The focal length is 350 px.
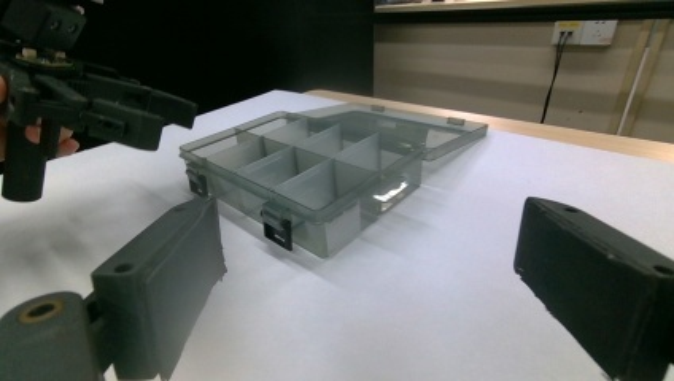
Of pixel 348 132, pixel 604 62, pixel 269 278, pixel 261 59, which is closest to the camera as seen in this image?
pixel 269 278

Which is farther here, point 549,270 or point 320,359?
point 320,359

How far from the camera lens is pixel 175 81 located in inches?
32.54

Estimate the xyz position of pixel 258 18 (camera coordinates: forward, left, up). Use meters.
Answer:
(0.950, 0.216, 0.475)

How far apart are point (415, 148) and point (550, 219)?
20.8 cm

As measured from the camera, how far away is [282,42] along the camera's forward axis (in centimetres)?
102.5

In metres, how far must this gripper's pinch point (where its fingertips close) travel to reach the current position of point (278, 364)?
0.108

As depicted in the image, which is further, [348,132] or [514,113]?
[514,113]

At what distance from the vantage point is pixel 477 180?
1.009 feet

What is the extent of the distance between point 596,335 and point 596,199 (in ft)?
0.812

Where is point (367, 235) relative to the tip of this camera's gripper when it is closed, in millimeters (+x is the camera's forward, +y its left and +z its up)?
(144, -14, -27)

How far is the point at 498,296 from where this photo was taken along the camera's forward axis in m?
0.196

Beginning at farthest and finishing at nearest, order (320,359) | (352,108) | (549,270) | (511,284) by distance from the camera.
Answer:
(352,108)
(511,284)
(320,359)
(549,270)

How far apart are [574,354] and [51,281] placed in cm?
32.6

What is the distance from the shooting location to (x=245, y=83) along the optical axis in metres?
0.973

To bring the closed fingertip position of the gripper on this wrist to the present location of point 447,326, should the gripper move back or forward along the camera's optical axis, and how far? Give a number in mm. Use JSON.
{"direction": "forward", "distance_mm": 70}

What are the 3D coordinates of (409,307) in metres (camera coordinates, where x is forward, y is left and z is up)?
(0.196, -0.041, -0.067)

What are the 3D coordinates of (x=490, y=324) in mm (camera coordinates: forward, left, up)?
(181, -81, -71)

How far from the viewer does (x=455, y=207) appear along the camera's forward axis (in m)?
0.276

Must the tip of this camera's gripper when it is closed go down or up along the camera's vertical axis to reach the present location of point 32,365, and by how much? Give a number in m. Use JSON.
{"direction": "down", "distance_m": 0.017}

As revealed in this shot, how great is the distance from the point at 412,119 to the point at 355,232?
0.243m

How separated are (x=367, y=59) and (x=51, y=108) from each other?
129.7cm

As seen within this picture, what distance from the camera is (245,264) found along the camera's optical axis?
0.791 ft

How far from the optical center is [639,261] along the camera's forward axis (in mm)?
63

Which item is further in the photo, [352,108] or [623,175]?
[352,108]

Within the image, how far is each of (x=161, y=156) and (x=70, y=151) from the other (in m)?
0.166

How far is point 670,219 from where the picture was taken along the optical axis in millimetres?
237
